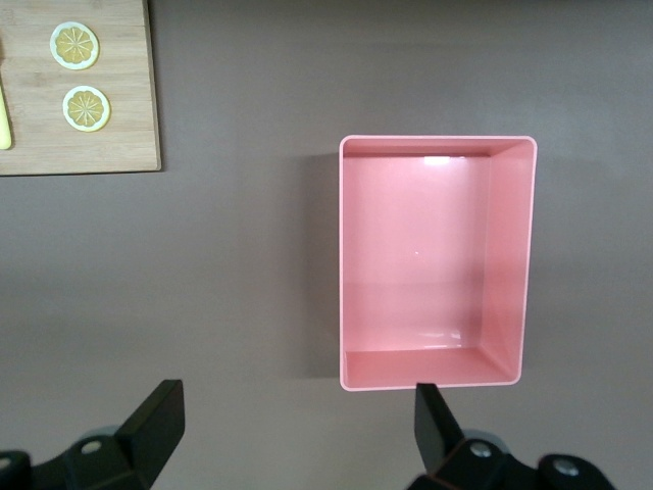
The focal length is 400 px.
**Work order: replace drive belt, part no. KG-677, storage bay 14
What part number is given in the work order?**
KG-677

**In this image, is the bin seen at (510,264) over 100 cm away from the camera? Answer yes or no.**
no

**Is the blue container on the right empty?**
It's empty, but it's pink, not blue.

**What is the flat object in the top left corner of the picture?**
It is a wooden board with lemon slices on it.

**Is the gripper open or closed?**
The gripper is open.

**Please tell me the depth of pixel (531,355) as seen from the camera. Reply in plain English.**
Around 62.3 cm.

